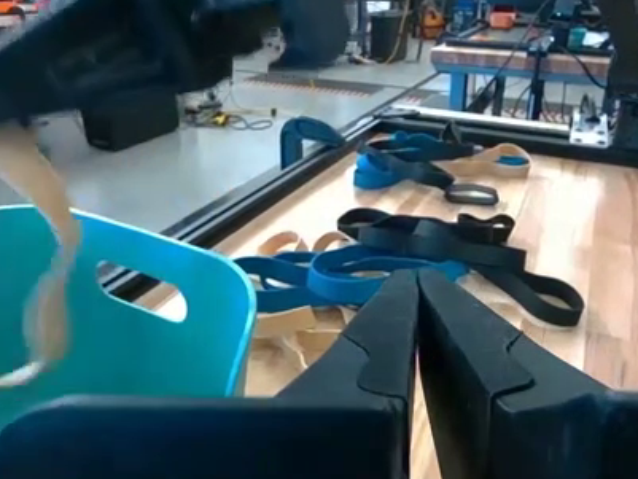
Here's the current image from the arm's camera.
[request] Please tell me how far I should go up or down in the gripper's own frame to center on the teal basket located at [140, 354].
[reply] Go 10.9 centimetres down.
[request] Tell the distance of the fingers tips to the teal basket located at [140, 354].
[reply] 21.3 centimetres in a straight line.
